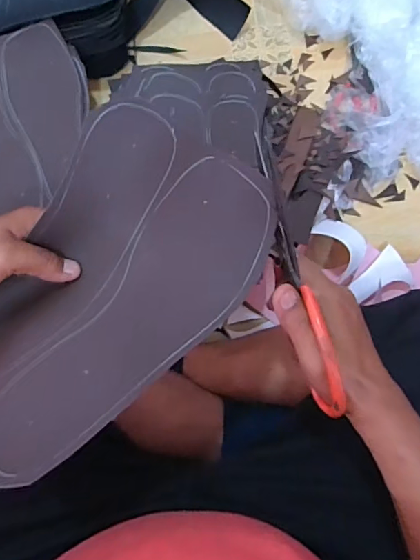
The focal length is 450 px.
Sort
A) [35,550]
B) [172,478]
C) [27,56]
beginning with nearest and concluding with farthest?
1. [35,550]
2. [172,478]
3. [27,56]

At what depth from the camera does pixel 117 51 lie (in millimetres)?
643

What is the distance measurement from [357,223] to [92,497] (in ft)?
1.464

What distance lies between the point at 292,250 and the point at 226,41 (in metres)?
0.469

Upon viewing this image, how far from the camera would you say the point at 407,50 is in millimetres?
544

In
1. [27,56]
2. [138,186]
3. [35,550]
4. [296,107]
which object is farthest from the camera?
[296,107]

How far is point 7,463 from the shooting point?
0.980 ft

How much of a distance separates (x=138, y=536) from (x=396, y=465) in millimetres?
191

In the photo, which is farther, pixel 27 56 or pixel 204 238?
pixel 27 56

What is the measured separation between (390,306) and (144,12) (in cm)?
54.7

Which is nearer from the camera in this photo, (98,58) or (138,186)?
(138,186)

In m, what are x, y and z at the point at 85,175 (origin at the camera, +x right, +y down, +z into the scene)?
(-0.097, -0.083, 0.346)

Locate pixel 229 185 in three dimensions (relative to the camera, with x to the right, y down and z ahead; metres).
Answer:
(0.015, -0.075, 0.344)

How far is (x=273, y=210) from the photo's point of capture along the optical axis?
33.7cm

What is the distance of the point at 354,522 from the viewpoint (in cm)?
44.8

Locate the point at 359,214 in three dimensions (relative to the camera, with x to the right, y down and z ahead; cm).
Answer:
(21.1, -9.4, 62.0)

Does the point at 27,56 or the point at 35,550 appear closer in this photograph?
the point at 35,550

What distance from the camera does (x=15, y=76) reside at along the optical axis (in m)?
0.560

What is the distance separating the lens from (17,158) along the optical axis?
0.562 metres

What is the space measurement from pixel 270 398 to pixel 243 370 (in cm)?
4.3

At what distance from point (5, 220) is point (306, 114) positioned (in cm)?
46.1

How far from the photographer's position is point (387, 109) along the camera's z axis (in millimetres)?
599

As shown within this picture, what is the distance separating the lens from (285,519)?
0.468m
